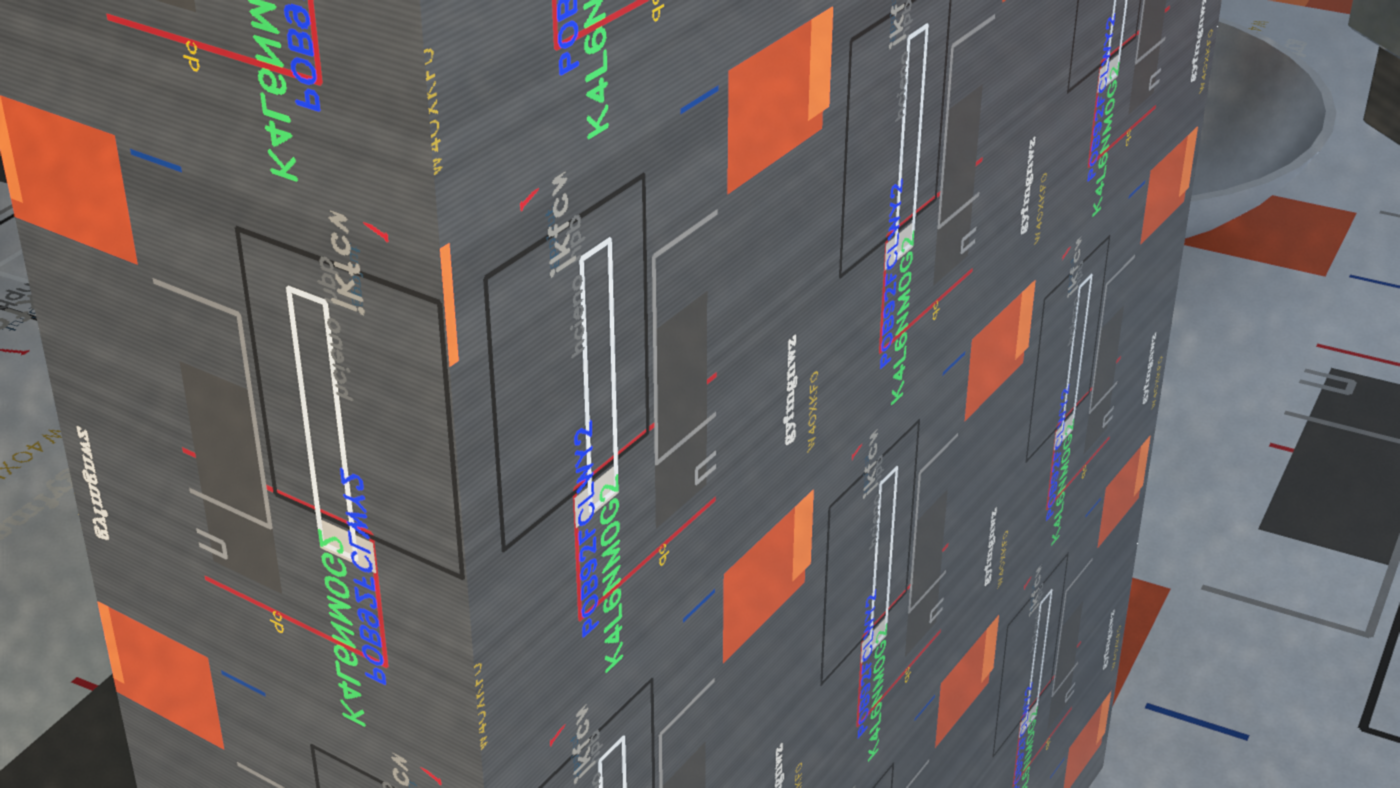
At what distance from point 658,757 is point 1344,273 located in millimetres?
407

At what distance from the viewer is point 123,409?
193 mm

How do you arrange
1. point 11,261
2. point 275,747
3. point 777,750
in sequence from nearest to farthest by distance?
1. point 275,747
2. point 777,750
3. point 11,261

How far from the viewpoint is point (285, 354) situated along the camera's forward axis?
6.83 inches

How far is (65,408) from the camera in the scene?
199 mm

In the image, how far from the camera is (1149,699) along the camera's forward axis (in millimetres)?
414

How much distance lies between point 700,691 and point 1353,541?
0.932 feet

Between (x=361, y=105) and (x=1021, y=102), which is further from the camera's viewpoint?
(x=1021, y=102)

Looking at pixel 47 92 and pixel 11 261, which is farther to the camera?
pixel 11 261

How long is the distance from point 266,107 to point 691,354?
54 millimetres

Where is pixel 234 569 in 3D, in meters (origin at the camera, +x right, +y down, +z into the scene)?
(-0.047, 0.018, 0.195)

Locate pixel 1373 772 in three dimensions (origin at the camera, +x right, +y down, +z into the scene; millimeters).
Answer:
(137, 77, 396)

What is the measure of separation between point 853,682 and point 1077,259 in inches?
2.85

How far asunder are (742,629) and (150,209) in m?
0.087

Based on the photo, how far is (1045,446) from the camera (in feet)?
0.986

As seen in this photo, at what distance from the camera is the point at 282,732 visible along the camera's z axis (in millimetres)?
204

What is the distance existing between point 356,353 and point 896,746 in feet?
0.466

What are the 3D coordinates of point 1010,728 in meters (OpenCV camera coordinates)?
(0.053, 0.057, 0.331)

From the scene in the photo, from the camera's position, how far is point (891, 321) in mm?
236

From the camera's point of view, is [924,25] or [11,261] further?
[11,261]

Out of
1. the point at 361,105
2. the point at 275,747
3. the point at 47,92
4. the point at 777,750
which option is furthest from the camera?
the point at 777,750

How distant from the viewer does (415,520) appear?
174 mm

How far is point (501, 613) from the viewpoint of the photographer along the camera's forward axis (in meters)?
0.180
